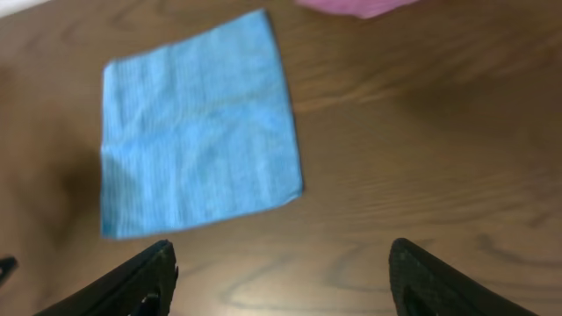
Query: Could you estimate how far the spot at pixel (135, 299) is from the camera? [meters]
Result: Roughly 0.071 meters.
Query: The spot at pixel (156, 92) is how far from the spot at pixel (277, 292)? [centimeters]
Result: Looks like 34.4 centimeters.
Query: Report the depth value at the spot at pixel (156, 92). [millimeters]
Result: I'd say 448 millimeters.
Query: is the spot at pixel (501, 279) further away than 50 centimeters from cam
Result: no
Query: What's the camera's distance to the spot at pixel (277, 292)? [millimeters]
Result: I'd say 349 millimeters.
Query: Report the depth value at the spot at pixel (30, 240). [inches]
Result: That's 17.8 inches.
